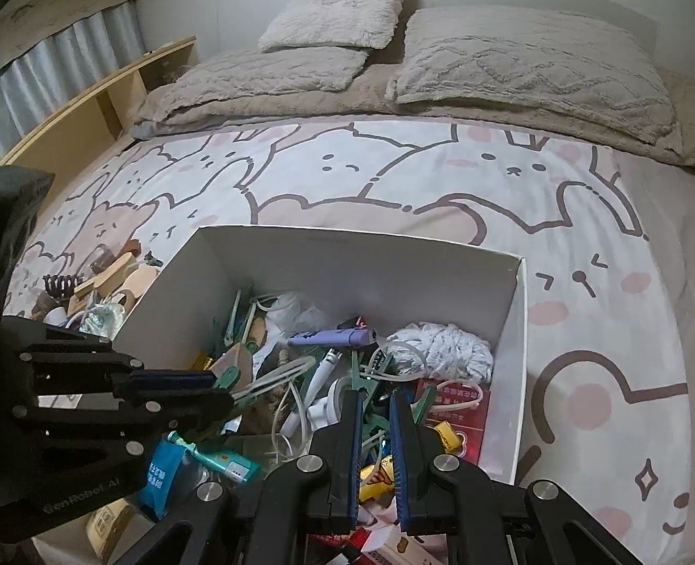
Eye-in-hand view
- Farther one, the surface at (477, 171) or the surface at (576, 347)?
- the surface at (477, 171)
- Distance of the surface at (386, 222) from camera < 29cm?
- no
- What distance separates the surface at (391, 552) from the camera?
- ~12.7cm
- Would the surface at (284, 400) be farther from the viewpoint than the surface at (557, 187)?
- no
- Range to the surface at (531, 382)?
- ~23.2cm
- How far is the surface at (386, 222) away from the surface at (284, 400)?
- ~25.7cm
